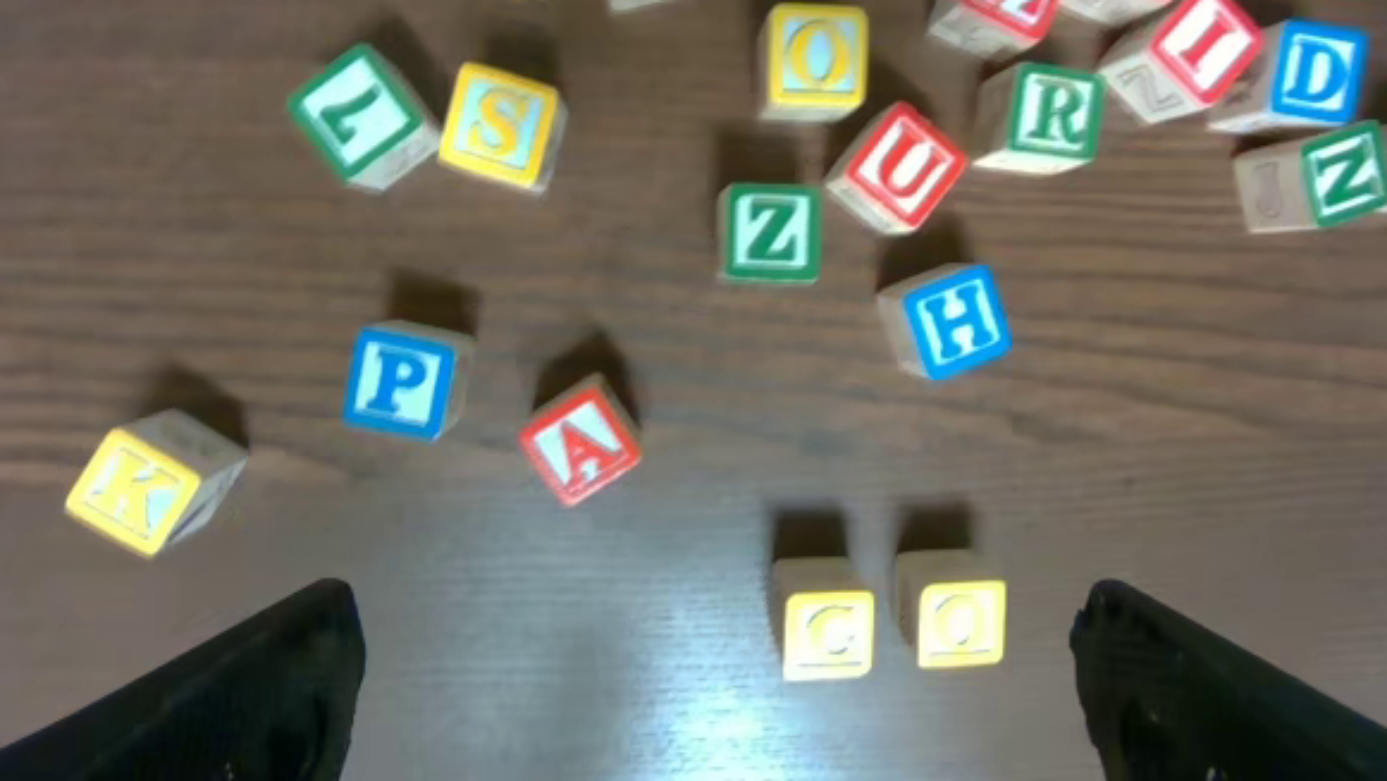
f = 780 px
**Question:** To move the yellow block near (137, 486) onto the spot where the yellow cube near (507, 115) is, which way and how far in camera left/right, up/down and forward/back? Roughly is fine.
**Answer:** right: 11 cm, up: 11 cm, back: 0 cm

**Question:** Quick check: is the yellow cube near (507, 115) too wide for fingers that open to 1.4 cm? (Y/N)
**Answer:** Y

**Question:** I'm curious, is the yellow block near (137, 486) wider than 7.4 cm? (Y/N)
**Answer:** N

